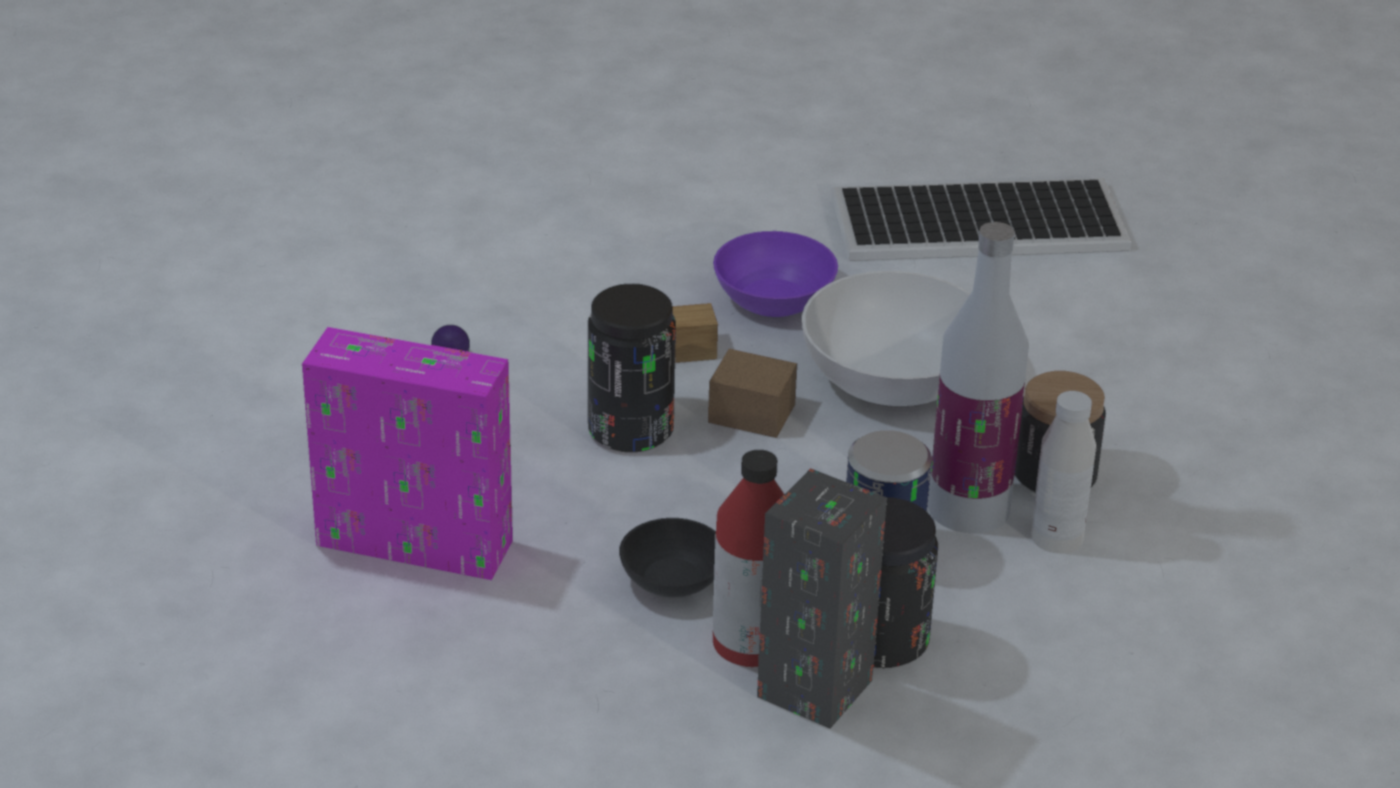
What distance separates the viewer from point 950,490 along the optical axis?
7.958 feet

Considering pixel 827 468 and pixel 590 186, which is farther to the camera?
pixel 590 186

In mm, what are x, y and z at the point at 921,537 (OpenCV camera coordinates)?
(184, 119, 2234)

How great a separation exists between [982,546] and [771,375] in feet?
0.90

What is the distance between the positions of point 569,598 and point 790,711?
238 mm

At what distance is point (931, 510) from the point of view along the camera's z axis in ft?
8.08

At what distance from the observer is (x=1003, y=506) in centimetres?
244.1

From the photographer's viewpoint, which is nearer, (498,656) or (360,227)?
(498,656)

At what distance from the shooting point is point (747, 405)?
100.20 inches

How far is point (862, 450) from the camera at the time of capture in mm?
2360

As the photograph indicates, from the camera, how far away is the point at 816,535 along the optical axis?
6.969 ft

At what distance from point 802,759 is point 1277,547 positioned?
526mm

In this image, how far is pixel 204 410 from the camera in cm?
257.3

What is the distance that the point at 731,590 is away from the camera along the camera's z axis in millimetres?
2248

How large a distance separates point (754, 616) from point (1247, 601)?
455 mm

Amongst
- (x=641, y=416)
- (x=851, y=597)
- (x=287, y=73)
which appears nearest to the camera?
(x=851, y=597)

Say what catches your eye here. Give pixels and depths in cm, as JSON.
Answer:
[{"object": "bottle", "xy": [1064, 476], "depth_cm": 237.3}, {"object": "box", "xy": [752, 393], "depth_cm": 253.5}]

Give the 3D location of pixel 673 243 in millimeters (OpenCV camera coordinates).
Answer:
(-28, -159, 2832)
